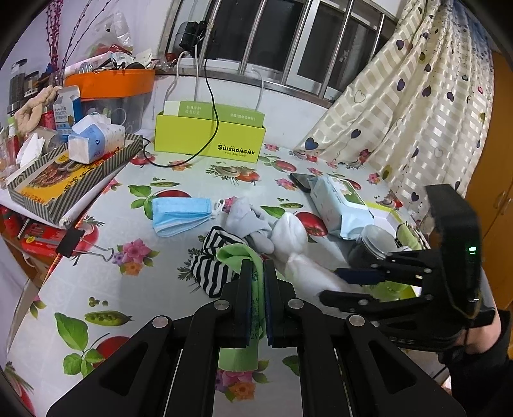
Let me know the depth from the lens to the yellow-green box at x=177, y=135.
41.7 cm
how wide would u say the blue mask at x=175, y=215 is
4.4 cm
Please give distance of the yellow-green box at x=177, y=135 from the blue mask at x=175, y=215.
26.7 cm
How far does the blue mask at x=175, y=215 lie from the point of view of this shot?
24.6 cm
